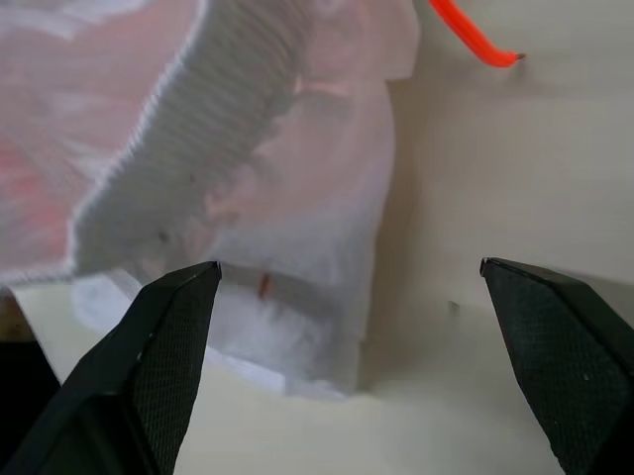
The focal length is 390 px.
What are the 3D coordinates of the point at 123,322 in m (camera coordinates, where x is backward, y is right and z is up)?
(-0.068, -0.033, -0.015)

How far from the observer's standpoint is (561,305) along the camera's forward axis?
0.071 meters

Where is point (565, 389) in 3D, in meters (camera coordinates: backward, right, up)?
(-0.069, 0.045, -0.027)

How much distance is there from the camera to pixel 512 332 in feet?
0.291

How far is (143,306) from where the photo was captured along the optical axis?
0.071 meters

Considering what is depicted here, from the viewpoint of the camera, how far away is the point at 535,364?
0.079m

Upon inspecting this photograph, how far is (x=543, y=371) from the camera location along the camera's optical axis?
0.076m

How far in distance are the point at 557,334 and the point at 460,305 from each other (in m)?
0.046

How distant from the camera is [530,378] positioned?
0.263 feet

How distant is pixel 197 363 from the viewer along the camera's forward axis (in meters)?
0.082

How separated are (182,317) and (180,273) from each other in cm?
1.4

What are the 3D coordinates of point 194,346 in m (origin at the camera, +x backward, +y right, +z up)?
(-0.081, -0.024, -0.022)

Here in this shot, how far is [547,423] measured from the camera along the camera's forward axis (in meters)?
0.075

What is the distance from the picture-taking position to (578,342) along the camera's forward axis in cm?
6.6

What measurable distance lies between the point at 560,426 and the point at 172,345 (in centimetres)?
7.2

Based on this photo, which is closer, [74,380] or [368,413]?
[74,380]

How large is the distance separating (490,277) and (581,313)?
33mm

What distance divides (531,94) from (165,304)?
117mm

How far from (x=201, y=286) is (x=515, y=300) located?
70 millimetres

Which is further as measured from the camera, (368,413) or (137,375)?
(368,413)
